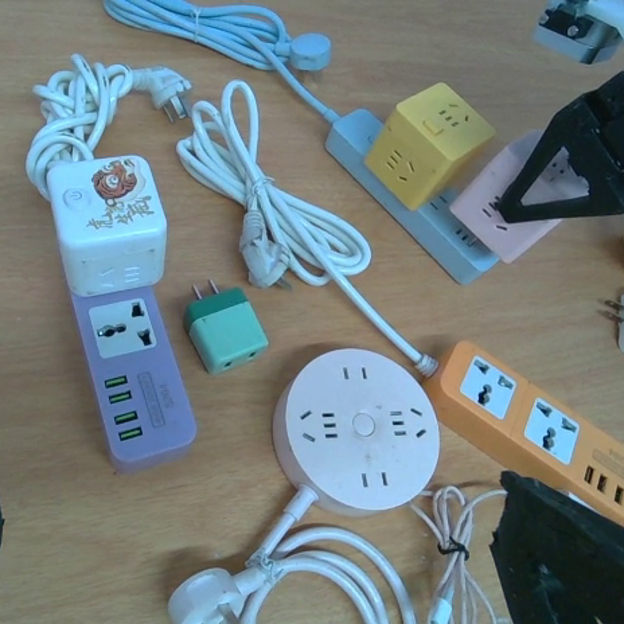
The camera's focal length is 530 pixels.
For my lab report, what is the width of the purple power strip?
4.8 centimeters
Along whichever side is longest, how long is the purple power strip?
10.5 centimeters
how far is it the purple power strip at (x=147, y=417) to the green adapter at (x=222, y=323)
7.8 centimeters
